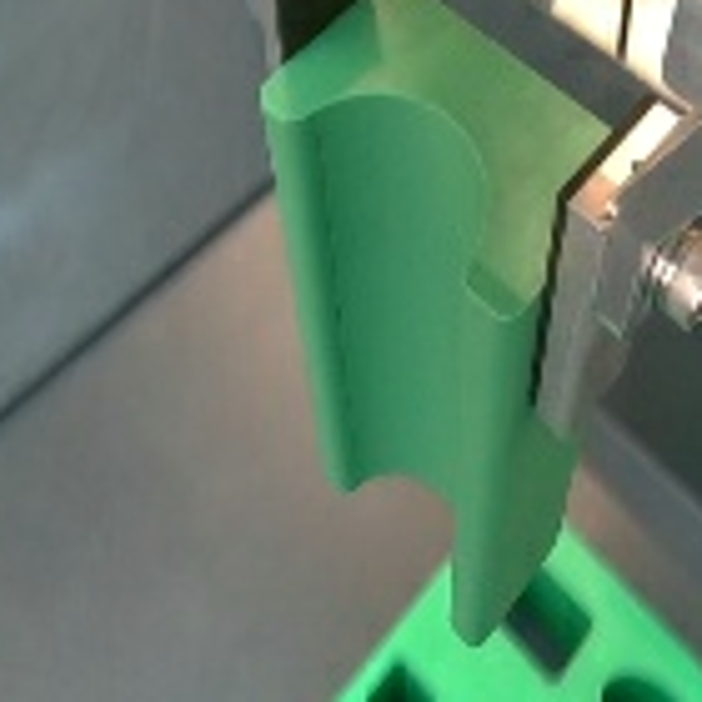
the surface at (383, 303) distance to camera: 172mm
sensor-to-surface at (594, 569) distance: 381mm
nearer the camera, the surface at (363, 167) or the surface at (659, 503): the surface at (363, 167)
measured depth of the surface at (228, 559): 451mm
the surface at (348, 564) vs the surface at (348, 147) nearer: the surface at (348, 147)
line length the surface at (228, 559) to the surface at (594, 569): 205mm
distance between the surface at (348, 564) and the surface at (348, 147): 317mm
